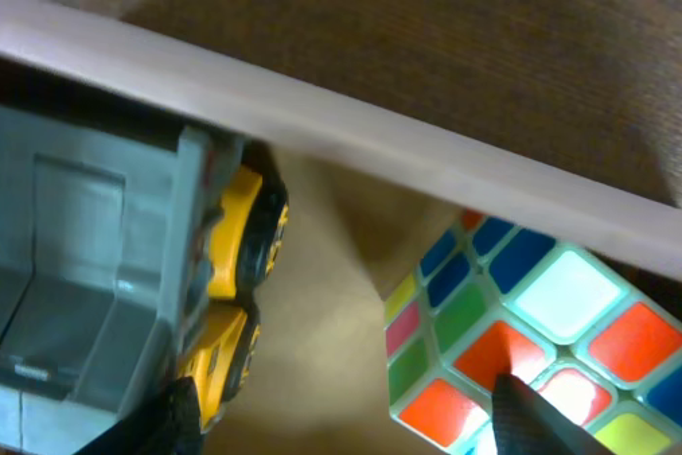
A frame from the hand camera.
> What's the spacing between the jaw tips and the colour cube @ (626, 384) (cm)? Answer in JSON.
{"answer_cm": 7}
